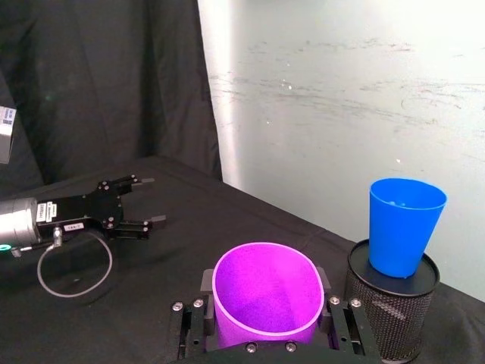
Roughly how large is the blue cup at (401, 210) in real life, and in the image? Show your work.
Real span ≈ 9.5 cm
Opposite edges: (376, 268), (415, 179)
Span in pixels = √((415 - 376)² + (268 - 179)²) = 97 px
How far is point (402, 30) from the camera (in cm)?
59.3
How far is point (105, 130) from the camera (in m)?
0.817
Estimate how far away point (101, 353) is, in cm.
32.8
